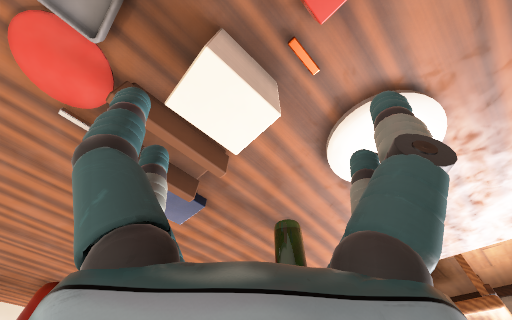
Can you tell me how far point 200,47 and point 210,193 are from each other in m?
0.257

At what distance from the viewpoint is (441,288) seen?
253.6 centimetres

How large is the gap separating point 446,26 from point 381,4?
8.0cm

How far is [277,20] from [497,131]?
0.357 meters

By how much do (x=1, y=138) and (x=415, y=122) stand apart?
541 mm

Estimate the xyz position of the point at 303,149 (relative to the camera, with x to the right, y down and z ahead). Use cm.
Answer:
(7.6, -1.7, 34.6)

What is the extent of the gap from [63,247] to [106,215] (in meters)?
0.738

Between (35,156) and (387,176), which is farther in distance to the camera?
(35,156)

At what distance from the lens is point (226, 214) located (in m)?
0.460

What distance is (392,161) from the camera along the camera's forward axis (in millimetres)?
67

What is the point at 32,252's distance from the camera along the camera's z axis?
59.1cm

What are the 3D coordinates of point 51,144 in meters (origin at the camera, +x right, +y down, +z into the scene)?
(-0.334, -0.025, 0.353)

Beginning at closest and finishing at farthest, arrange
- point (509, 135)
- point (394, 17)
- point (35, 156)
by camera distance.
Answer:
point (394, 17), point (509, 135), point (35, 156)

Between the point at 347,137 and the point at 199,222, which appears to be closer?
the point at 347,137

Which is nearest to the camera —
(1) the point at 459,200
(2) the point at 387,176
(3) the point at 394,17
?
(2) the point at 387,176

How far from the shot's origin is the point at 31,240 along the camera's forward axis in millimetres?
550

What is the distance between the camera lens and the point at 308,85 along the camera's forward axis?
0.921ft

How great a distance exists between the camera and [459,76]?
0.269m

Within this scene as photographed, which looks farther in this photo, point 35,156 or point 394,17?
point 35,156

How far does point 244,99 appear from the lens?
20.0cm

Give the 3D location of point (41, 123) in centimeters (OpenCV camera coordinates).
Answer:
(-32.5, -5.5, 32.8)

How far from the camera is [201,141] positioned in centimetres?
31.0

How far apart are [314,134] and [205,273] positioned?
31.2 centimetres
